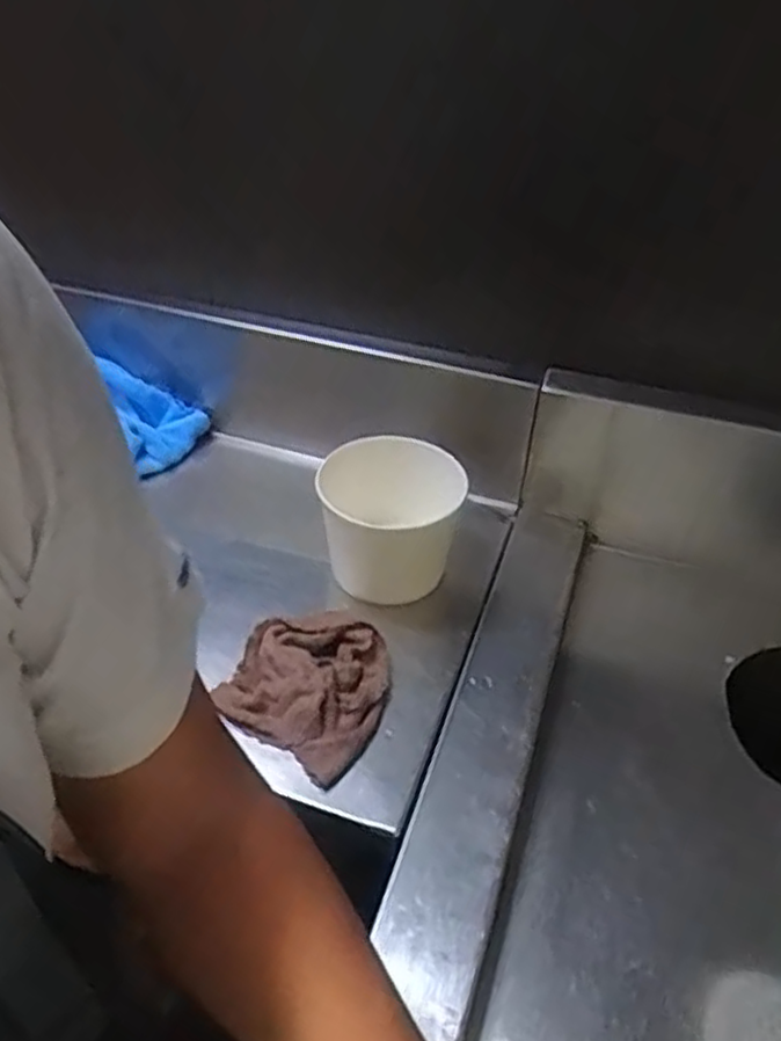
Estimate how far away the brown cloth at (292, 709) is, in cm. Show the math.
Edge pixels: (360, 619), (269, 745)
Actual size: about 12.9 cm
Size in pixels = sqrt((360 - 269)^2 + (745 - 619)^2) = 155 px
Focal length: about 800 px
Depth = focal length * actual size / size in pixels = 800 * 12.9 / 155 = 66.6 cm
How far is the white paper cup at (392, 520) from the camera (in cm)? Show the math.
Edge pixels: (389, 435), (389, 606)
Actual size: about 16.1 cm
Size in pixels = 606 - 435 = 171 px
Depth = focal length * actual size / size in pixels = 800 * 16.1 / 171 = 75.3 cm
